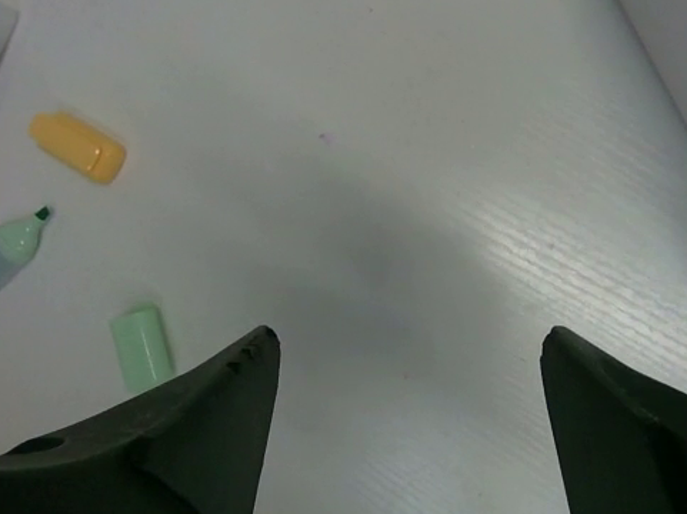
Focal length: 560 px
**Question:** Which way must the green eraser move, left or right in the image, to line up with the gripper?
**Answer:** Right.

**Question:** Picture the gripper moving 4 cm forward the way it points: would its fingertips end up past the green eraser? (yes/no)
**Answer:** No.

